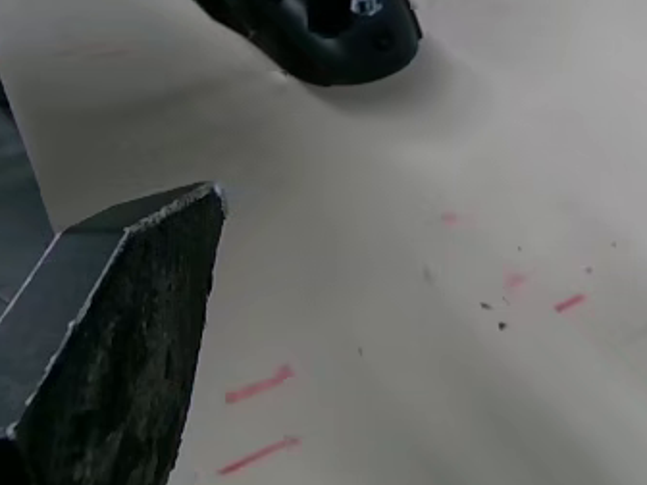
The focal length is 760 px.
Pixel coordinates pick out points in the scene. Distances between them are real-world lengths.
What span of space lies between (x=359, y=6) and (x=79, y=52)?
0.141 metres

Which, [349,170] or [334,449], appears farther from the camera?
[349,170]

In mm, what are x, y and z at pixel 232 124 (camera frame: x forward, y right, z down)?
(305, -37, -48)

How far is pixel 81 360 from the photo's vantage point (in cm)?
6.6

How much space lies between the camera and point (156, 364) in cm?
8.1

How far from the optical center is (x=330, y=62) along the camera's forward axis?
0.282 metres

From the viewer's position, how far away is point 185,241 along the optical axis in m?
0.093

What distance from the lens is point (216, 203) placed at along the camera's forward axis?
0.105 m

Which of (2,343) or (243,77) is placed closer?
(2,343)

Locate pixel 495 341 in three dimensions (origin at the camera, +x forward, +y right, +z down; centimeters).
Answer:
(22.9, 5.2, 3.0)

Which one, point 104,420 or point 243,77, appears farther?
point 243,77

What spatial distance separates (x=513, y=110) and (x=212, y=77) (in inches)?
5.16

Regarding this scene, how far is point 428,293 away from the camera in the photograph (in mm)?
243

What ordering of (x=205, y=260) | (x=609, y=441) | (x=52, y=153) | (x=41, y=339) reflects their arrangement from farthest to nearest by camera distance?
(x=52, y=153)
(x=609, y=441)
(x=205, y=260)
(x=41, y=339)

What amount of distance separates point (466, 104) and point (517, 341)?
0.122 meters

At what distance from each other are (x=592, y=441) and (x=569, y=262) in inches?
2.66

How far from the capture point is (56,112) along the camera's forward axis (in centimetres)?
31.7

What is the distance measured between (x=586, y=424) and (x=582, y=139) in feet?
0.430

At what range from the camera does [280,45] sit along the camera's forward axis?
29.1 centimetres

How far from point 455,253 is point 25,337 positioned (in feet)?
0.663

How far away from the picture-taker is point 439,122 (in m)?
0.304

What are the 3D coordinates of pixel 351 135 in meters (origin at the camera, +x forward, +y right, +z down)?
(0.299, 0.011, -0.043)

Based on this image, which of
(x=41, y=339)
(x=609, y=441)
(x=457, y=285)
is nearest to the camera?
(x=41, y=339)
